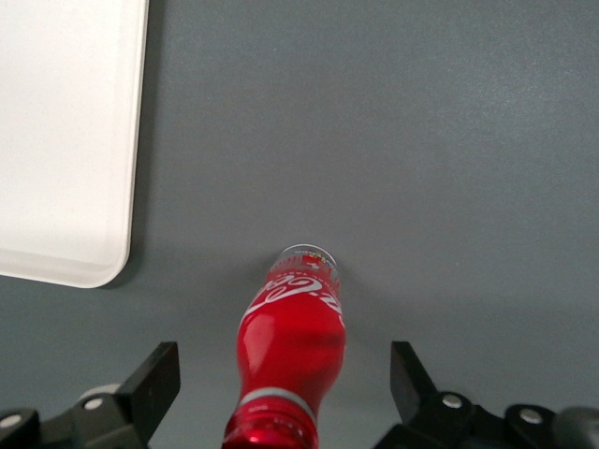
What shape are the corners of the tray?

The tray's visible corner is rounded.

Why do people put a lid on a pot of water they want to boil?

A lid traps the heat, so the water boils sooner.

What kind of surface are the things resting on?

They are resting on a plain, smooth grey surface.

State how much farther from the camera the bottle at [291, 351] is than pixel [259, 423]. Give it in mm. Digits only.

38

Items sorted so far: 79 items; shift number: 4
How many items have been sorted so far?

So far, 79 items have been sorted.

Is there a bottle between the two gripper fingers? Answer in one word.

Yes

